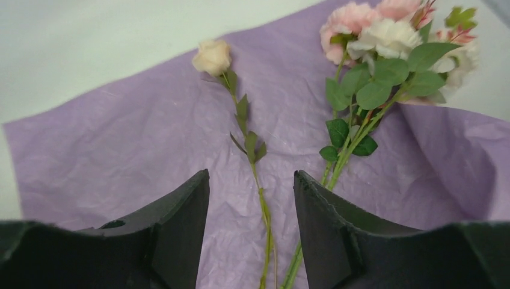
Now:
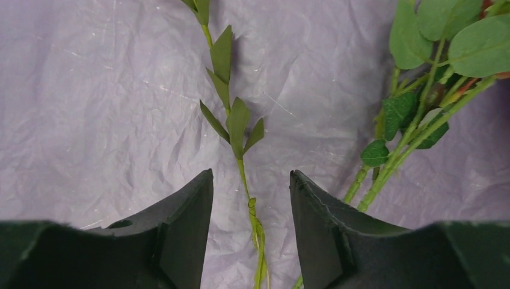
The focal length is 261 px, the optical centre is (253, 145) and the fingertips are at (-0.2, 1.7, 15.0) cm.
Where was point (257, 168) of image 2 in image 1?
[263, 173]
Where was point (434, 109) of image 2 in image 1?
[354, 126]
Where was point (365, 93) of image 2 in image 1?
[323, 127]
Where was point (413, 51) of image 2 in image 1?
[341, 101]
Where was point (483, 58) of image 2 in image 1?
[371, 100]
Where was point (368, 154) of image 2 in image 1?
[325, 154]
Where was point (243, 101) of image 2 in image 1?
[254, 132]
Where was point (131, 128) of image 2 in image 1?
[189, 151]
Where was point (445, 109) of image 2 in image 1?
[363, 128]
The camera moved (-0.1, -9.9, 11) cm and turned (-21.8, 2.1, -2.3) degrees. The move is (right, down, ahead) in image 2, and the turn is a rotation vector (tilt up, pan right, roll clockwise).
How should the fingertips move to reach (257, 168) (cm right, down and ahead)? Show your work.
In image 1: (263, 173)
Lens distortion: small
Corrected for the turn = (263, 173) rotated by (21.8, -2.1, 2.3) degrees = (254, 72)
Disparity in y = 72 − 168 = -96 px
Pixels from centre = 72 − 145 = -73 px
Depth = (focal length × move down − pixels from centre × move ahead) / disparity = (261 × (-9.9) − (-73) × 11) / (-96) = (-2583.9 − (-803)) / (-96) = -1780.9 / (-96) = 18.6 cm
Right of the camera = (x − centre x) × depth / focal length = (257 − 253) × 18.6 / 261 = 0.3 cm
Down from the camera = (y − centre y) × depth / focal length = (168 − 145) × 18.6 / 261 = 1.6 cm
Offset = (right, down, depth) − fingertips = (0.3, 1.6, 18.6) − (-0.2, 1.7, 15.0) = (0.5, -0.1, 3.6) cm
Between the fingers? no
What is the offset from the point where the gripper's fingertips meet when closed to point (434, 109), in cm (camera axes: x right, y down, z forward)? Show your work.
In image 1: (354, 126)
Lens distortion: small
Corrected for the turn = (354, 126) rotated by (21.8, -2.1, 2.3) degrees = (356, 24)
Disparity in y = 24 − 109 = -85 px
Pixels from centre = 24 − 145 = -121 px
Depth = (focal length × move down − pixels from centre × move ahead) / disparity = (261 × (-9.9) − (-121) × 11) / (-85) = (-2583.9 − (-1331)) / (-85) = -1252.9 / (-85) = 14.7 cm
Right of the camera = (x − centre x) × depth / focal length = (434 − 253) × 14.7 / 261 = 10.2 cm
Down from the camera = (y − centre y) × depth / focal length = (109 − 145) × 14.7 / 261 = -2.0 cm
Offset = (right, down, depth) − fingertips = (10.2, -2.0, 14.7) − (-0.2, 1.7, 15.0) = (10.4, -3.7, -0.3) cm
Between the fingers? no
